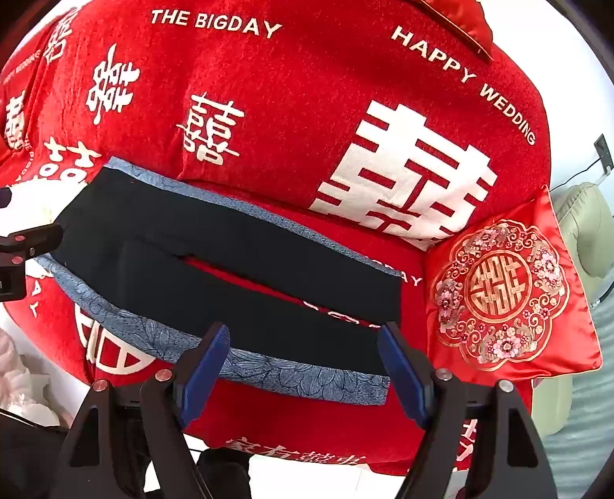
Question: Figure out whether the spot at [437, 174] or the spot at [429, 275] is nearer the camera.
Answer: spot at [437, 174]

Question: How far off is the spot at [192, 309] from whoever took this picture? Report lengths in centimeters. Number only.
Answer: 34.6

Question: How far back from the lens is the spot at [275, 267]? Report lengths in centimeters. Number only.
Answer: 43.3

